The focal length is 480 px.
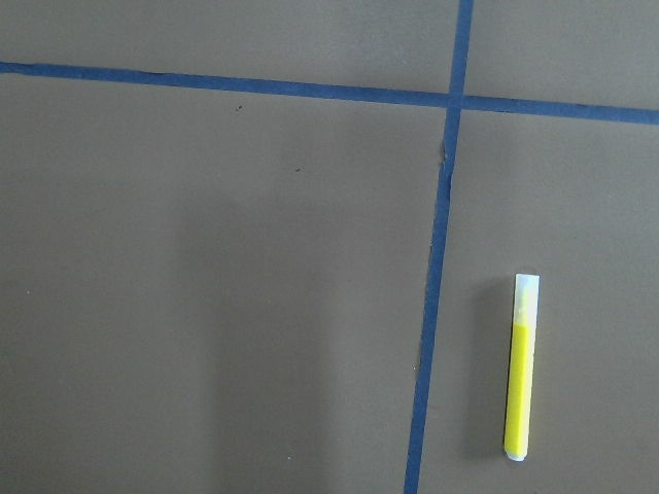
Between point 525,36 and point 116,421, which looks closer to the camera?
point 525,36

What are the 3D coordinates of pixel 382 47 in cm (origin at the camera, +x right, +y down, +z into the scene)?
(3.8, -14.5, 35.0)

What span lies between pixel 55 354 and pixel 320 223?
0.769 feet

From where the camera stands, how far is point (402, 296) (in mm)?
352

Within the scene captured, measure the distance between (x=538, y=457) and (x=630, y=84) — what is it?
0.276 metres

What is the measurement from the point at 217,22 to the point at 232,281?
0.197 metres

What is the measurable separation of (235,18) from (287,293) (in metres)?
0.212

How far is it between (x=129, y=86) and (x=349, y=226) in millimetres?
201

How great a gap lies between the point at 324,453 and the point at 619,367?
0.732 ft

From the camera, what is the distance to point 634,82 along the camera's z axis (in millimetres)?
336

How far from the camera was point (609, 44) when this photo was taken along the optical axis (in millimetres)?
337

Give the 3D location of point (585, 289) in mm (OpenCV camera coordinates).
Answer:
(183, 32, 341)

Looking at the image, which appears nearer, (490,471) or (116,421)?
(490,471)

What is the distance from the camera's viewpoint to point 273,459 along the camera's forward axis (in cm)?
36.3

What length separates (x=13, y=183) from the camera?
37.6 cm

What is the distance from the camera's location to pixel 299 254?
0.358 m

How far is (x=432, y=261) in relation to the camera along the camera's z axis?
350mm

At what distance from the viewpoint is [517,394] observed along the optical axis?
34.0 centimetres

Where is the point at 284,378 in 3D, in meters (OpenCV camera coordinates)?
(-0.035, 0.101, 0.361)

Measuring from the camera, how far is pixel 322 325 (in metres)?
0.358

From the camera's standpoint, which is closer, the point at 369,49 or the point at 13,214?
the point at 369,49
